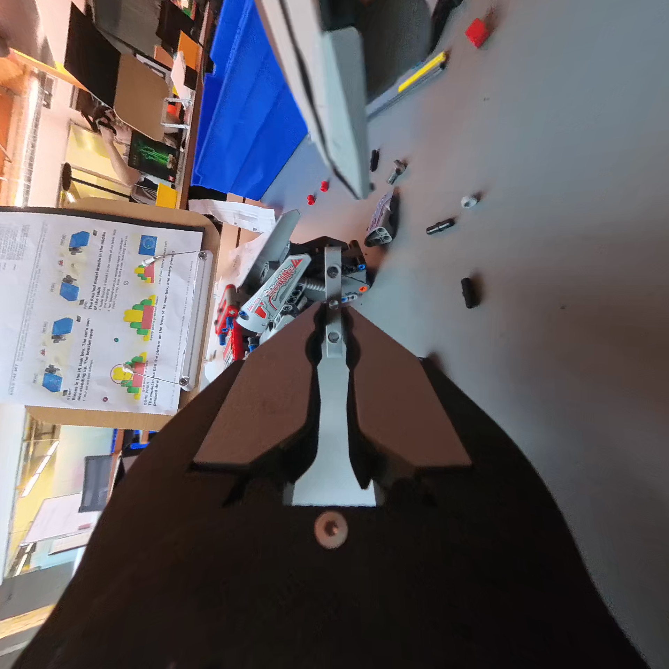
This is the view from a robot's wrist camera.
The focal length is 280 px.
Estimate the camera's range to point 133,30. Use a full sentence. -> Seen from the camera, point 133,30 lies at a depth of 414.6 centimeters.
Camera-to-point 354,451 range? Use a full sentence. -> Looking through the camera, point 354,451 is about 7.5 centimeters away.
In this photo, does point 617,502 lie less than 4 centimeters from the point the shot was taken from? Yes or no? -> No
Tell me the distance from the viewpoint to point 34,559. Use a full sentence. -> Relative to the camera, point 34,559 sits at a depth of 481.6 centimeters.
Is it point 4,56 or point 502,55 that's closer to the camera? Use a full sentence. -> Of point 4,56 and point 502,55, the one in front from the camera's view is point 502,55.
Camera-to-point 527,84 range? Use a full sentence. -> The estimated depth of point 527,84 from the camera is 14.1 centimeters.
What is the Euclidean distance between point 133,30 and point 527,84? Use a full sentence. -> Point 133,30 and point 527,84 are 667.1 centimeters apart.
